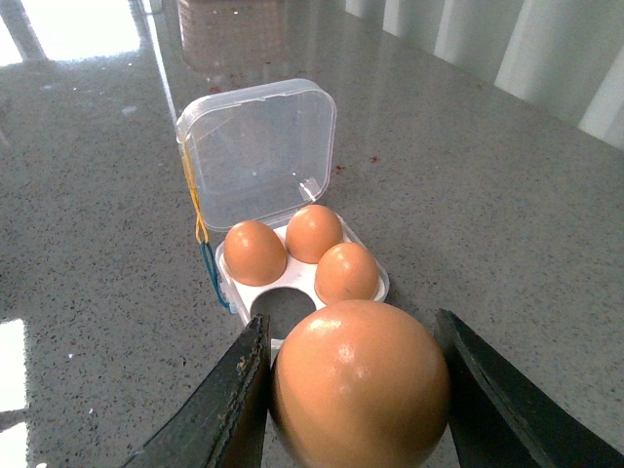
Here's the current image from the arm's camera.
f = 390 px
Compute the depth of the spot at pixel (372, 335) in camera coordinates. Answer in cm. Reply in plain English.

8.3 cm, roughly.

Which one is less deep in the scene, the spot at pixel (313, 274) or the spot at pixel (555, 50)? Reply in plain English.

Pretty sure it's the spot at pixel (313, 274).

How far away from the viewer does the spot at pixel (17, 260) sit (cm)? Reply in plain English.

The depth is 31.2 cm.

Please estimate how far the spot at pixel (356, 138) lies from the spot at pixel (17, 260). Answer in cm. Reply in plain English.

Somewhere around 36.3 cm.

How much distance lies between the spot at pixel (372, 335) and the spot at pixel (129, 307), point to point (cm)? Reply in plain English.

The distance is about 24.9 cm.

